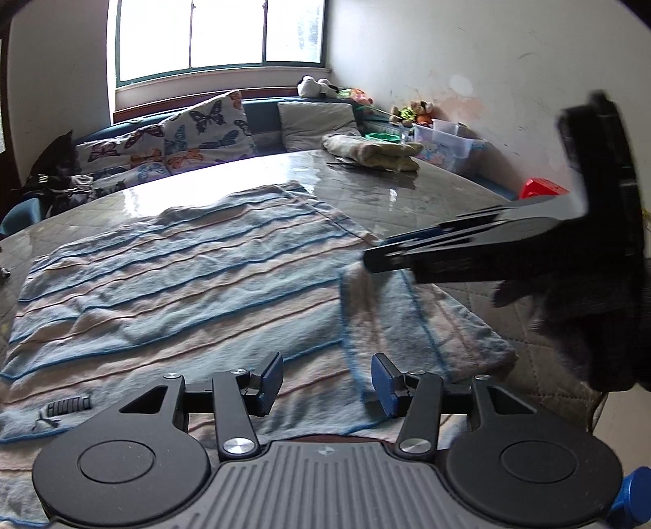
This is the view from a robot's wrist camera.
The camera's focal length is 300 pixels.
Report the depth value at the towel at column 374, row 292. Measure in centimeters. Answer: Roughly 24.6 centimeters
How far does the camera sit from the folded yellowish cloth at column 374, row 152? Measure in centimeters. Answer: Roughly 53.7 centimeters
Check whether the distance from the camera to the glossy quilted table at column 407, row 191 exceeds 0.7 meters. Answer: Nope
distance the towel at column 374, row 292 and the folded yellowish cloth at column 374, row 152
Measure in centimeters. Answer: Roughly 39.4 centimeters
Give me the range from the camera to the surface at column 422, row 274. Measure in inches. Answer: Roughly 5.8 inches
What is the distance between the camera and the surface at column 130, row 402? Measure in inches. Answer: Roughly 2.8 inches
